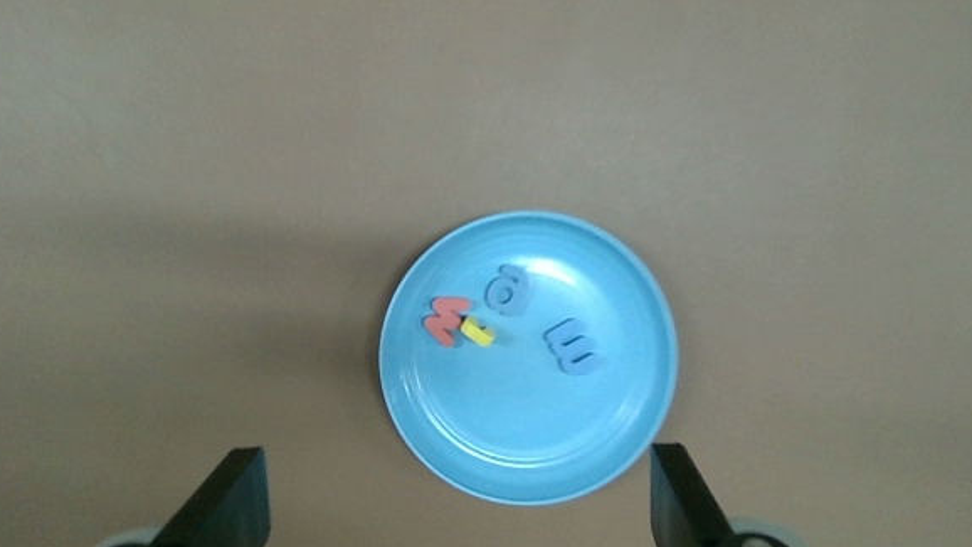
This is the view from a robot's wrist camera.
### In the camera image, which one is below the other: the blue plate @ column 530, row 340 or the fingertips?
the fingertips

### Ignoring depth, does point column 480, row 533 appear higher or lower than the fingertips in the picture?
lower

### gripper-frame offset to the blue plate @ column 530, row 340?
right: 1.3 inches / down: 2.3 inches / forward: 11.0 inches

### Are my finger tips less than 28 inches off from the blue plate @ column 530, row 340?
yes

